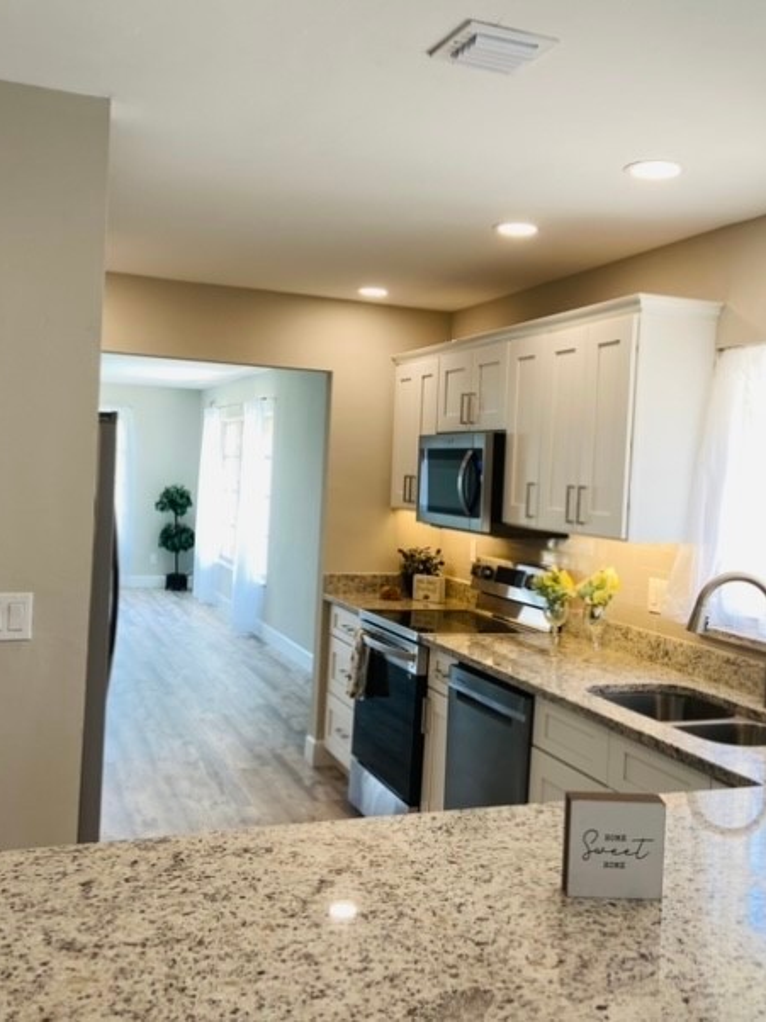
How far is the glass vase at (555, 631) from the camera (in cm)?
383.8
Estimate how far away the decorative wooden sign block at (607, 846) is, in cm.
150.6
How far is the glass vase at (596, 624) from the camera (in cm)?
380.5
